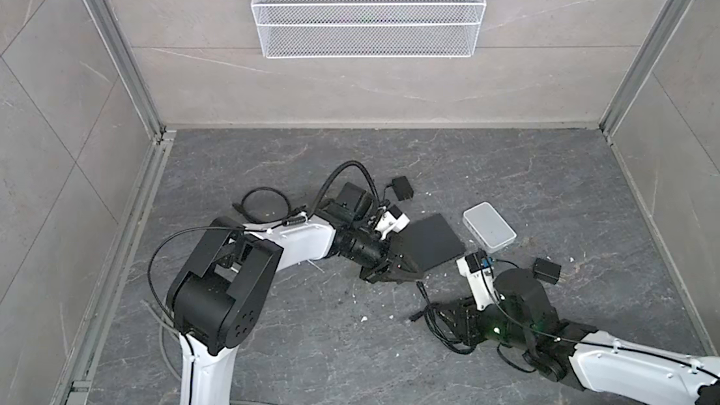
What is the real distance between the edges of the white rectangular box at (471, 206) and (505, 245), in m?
0.110
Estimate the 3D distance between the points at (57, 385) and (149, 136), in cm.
61.7
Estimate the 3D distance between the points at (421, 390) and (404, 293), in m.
0.180
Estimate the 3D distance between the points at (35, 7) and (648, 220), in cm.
133.5
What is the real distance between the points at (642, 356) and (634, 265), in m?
0.498
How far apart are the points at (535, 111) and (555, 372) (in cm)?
76.0
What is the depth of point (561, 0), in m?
1.004
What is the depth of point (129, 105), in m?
1.161
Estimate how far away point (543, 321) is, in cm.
68.5
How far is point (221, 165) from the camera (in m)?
1.156
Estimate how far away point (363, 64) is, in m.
1.124
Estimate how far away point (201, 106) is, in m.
1.224
